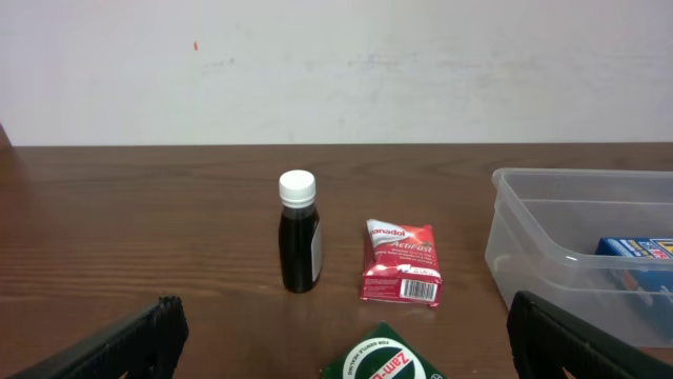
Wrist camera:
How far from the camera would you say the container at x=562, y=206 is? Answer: 30.8 cm
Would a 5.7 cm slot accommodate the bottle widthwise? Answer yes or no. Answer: yes
